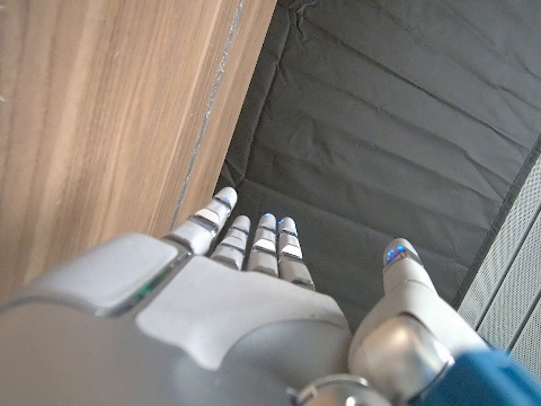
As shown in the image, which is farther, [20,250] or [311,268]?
[311,268]

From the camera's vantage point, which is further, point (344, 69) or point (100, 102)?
point (344, 69)

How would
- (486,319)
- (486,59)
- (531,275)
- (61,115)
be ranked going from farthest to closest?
(486,319) > (531,275) > (486,59) > (61,115)

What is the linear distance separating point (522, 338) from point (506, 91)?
1155 millimetres

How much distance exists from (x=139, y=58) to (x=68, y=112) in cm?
7.2

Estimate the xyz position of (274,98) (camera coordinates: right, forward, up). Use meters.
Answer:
(0.014, 0.650, 0.243)

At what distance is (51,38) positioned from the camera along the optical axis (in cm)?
14.5

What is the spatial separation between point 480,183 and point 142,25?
843mm

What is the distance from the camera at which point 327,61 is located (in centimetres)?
63.1

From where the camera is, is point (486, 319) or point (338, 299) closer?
point (338, 299)

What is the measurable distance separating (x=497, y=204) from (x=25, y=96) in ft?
3.141

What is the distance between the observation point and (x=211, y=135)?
0.482 metres

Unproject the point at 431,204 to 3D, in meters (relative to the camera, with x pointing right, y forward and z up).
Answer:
(0.467, 0.677, -0.004)

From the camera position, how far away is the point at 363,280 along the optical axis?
0.720 m

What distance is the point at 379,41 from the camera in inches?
24.34

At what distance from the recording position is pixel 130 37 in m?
0.198

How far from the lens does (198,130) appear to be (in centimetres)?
41.0

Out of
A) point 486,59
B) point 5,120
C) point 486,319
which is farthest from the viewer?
point 486,319

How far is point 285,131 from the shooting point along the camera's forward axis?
2.171ft

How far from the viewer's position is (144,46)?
8.52 inches

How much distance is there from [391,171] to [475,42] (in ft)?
1.217

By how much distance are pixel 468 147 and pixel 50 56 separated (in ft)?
2.751

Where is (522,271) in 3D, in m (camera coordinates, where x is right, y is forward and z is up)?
(1.343, 1.166, -0.335)
